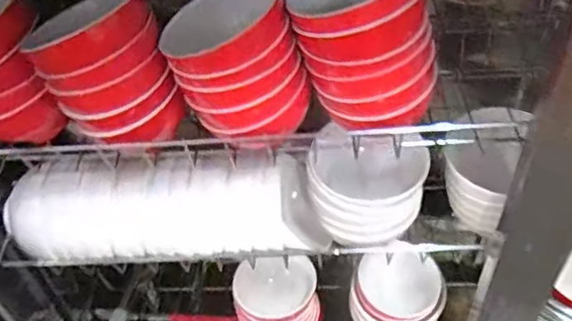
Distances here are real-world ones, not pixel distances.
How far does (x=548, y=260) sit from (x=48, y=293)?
2.239 feet

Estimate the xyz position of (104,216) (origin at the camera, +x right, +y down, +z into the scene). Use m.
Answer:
(-0.191, 0.059, 0.607)

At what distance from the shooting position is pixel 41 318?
84.3cm

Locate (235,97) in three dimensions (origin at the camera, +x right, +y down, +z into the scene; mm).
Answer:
(-44, -55, 504)

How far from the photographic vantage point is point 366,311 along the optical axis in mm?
784

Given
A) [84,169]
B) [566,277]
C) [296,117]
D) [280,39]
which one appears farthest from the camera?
[566,277]

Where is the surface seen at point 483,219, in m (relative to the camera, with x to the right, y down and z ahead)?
(0.197, 0.059, 0.578)

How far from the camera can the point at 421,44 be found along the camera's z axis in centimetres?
47.0

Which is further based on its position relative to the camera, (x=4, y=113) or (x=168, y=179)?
(x=168, y=179)

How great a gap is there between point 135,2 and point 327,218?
28.3 cm

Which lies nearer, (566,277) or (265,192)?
(265,192)

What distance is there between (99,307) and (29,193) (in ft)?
1.086

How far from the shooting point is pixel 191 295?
0.874m

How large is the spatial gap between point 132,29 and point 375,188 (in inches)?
12.32

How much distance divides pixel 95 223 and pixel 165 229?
0.075 metres

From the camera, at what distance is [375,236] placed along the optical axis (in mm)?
617

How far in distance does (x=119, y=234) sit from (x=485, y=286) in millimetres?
394

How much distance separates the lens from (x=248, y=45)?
1.515ft

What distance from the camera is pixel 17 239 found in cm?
63.0

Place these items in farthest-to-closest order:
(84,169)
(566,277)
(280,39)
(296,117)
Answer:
(566,277), (84,169), (296,117), (280,39)

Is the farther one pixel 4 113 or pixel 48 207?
pixel 48 207

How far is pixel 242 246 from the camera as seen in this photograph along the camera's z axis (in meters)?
0.606

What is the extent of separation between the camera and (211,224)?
602mm
